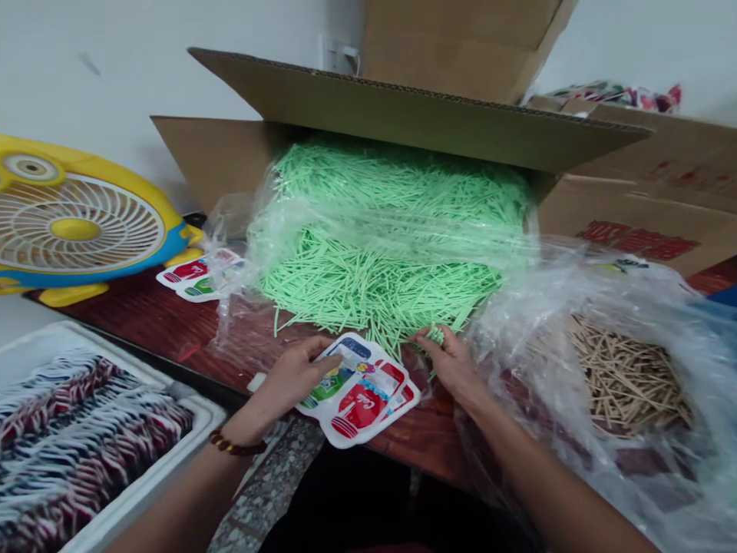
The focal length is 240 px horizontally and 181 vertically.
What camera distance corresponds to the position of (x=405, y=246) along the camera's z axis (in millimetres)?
428

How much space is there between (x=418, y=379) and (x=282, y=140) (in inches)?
22.73

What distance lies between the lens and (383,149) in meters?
0.497

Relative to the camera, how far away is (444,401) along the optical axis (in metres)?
0.337

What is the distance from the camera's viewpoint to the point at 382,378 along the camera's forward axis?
33.6 centimetres

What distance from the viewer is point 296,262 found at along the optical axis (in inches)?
18.18

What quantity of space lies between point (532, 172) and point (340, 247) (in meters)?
0.421

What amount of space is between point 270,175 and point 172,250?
0.254 meters

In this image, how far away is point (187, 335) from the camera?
39.9 cm

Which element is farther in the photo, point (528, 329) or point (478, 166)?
point (478, 166)

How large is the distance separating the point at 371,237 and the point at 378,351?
26.2 cm

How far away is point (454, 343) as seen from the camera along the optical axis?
1.067ft

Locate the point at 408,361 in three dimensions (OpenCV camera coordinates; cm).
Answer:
(6.5, 17.9, 37.8)

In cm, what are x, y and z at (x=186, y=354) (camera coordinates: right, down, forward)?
(-26.9, 15.5, 37.7)

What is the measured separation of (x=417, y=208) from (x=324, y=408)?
0.448 m

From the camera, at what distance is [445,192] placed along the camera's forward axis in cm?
45.9

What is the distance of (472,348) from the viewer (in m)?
0.377

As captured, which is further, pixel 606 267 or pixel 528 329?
pixel 606 267

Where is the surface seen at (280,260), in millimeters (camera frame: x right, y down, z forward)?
(-163, -39, 466)

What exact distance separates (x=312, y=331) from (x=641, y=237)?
770 mm
